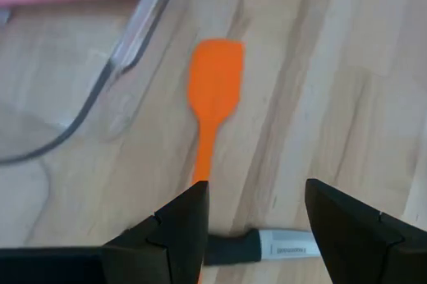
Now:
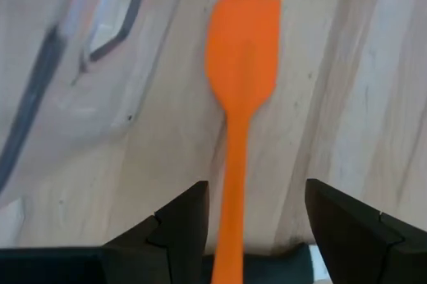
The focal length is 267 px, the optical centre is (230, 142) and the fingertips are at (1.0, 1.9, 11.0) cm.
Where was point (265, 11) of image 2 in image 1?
[232, 51]
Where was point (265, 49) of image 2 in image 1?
[230, 78]
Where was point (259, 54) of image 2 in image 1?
[226, 81]
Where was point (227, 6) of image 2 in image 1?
[205, 47]
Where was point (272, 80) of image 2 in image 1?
[234, 100]
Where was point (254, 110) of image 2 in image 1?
[219, 121]
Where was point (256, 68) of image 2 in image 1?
[223, 91]
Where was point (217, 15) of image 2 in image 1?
[198, 53]
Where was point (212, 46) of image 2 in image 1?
[192, 74]
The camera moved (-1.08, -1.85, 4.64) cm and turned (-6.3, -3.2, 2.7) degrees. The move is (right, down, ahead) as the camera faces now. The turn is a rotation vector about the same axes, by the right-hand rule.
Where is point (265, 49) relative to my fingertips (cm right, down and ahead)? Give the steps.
In image 1: (230, 78)
Lens distortion: small
With the camera's turn undone = (230, 78) rotated by (6.3, 3.2, -2.7) degrees = (241, 46)
Parallax in x = 241 − 265 = -24 px
Pixels from centre = 241 − 230 = 11 px
Depth = (focal length × move right − pixels from centre × move ahead) / parallax = (267 × (-1.08) − 11 × 4.64) / (-24) = (-288.36 − 51.04) / (-24) = -339.4 / (-24) = 14.1 cm
Right of the camera = (x − centre x) × depth / focal length = (265 − 230) × 14.1 / 267 = 1.8 cm
Down from the camera = (y − centre y) × depth / focal length = (49 − 142) × 14.1 / 267 = -4.9 cm
Offset = (right, down, depth) − fingertips = (1.8, -4.9, 14.1) − (1.0, 1.9, 11.0) = (0.8, -6.8, 3.1) cm
Would closing now pinch that exact spot? no
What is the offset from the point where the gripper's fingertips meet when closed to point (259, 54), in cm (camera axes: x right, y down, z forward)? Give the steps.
In image 1: (226, 81)
Lens distortion: small
With the camera's turn undone = (226, 81) rotated by (6.3, 3.2, -2.7) degrees = (237, 49)
Parallax in x = 237 − 259 = -22 px
Pixels from centre = 237 − 230 = 7 px
Depth = (focal length × move right − pixels from centre × move ahead) / parallax = (267 × (-1.08) − 7 × 4.64) / (-22) = (-288.36 − 32.48) / (-22) = -320.84 / (-22) = 14.6 cm
Right of the camera = (x − centre x) × depth / focal length = (259 − 230) × 14.6 / 267 = 1.6 cm
Down from the camera = (y − centre y) × depth / focal length = (54 − 142) × 14.6 / 267 = -4.8 cm
Offset = (right, down, depth) − fingertips = (1.6, -4.8, 14.6) − (1.0, 1.9, 11.0) = (0.6, -6.7, 3.6) cm
Would closing now pinch that exact spot? no
